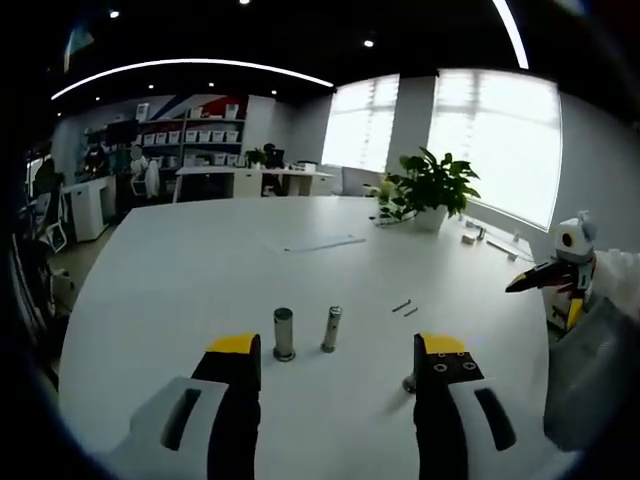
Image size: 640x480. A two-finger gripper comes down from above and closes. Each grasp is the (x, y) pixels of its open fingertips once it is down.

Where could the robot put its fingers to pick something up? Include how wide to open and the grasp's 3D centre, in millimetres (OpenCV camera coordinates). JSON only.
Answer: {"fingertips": [[259, 326], [307, 341]], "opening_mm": 55, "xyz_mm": [-53, 95, 203]}

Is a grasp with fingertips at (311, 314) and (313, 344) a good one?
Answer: No

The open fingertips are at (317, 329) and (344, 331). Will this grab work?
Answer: Yes

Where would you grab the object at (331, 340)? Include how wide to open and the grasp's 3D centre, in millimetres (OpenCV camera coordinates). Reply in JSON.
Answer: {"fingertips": [[308, 327], [353, 331]], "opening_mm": 50, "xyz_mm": [-3, 97, 223]}

